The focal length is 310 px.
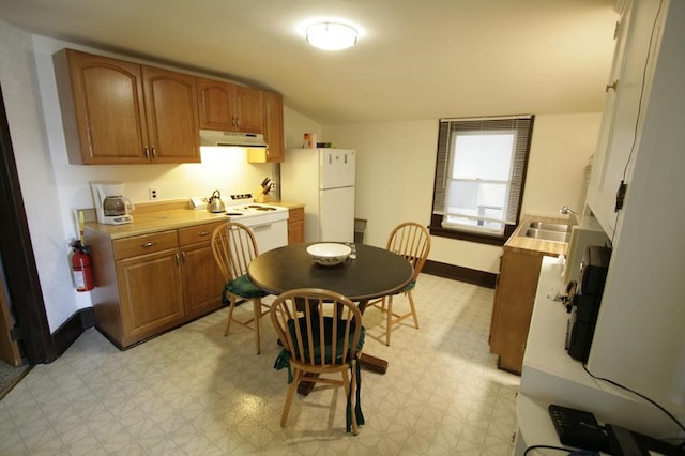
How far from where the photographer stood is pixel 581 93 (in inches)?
101

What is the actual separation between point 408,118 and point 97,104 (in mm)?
3044

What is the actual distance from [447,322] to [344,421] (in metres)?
1.46

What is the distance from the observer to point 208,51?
98.3 inches

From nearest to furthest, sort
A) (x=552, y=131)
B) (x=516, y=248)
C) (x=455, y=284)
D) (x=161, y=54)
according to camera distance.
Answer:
(x=516, y=248)
(x=161, y=54)
(x=552, y=131)
(x=455, y=284)

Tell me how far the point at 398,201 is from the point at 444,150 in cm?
87

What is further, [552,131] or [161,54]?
[552,131]

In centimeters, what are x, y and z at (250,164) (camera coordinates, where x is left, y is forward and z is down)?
(110, 375, -76)

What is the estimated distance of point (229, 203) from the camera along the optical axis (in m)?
3.52

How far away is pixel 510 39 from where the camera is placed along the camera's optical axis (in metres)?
1.95

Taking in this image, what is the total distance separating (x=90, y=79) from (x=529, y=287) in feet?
11.0

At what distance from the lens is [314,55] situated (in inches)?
98.8

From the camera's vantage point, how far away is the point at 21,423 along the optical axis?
1717 millimetres

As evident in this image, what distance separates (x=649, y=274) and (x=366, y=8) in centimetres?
176

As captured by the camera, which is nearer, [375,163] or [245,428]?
[245,428]

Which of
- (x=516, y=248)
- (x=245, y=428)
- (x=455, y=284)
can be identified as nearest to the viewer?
(x=245, y=428)

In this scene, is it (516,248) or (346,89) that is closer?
(516,248)

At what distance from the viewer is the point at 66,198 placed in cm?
241

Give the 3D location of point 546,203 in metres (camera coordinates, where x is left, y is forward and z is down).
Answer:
(-2.11, 3.24, -0.25)

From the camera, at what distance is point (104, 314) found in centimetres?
249

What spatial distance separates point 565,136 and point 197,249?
360 centimetres

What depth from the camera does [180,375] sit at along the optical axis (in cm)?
211

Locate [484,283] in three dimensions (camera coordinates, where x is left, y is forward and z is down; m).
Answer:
(-1.67, 3.69, 0.65)
